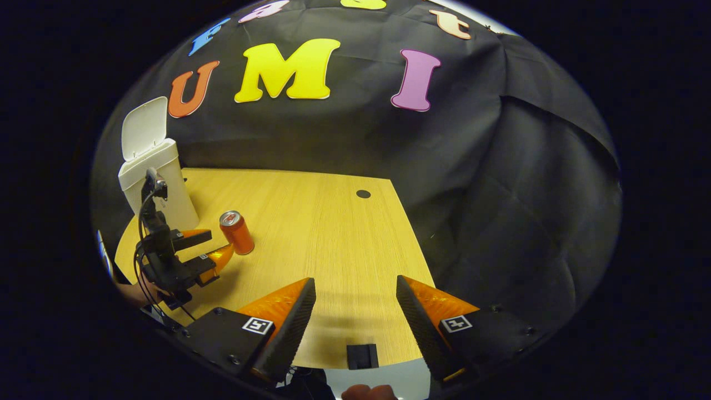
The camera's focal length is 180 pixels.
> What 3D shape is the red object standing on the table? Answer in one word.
Cylinder
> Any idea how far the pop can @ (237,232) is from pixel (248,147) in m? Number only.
0.459
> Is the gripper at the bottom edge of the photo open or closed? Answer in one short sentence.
The gripper is open.
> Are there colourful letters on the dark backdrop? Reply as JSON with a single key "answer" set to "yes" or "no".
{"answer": "yes"}
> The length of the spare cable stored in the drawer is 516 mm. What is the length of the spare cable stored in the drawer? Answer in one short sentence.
The spare cable is 516 mm long.
